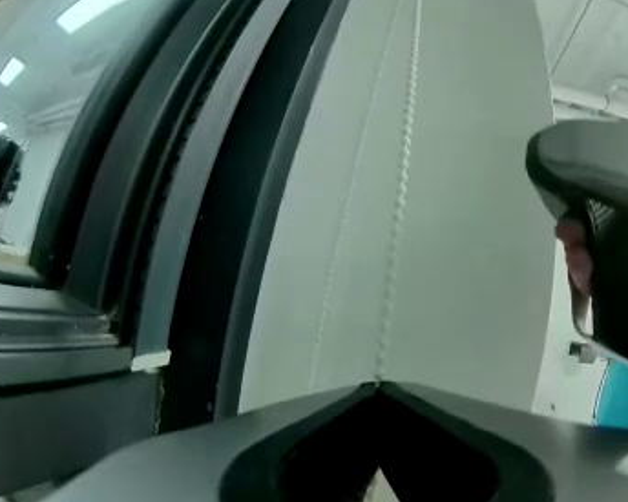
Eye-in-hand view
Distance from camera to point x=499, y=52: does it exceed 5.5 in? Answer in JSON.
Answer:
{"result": true}
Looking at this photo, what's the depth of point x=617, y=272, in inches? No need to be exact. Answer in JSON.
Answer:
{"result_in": 3}
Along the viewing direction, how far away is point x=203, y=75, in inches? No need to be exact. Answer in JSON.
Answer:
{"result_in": 8}
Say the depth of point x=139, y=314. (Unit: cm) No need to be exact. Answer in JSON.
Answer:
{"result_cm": 17}
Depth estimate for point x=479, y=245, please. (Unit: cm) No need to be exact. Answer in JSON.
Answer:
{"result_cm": 17}
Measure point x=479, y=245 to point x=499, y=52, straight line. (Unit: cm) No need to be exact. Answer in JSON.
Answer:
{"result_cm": 20}
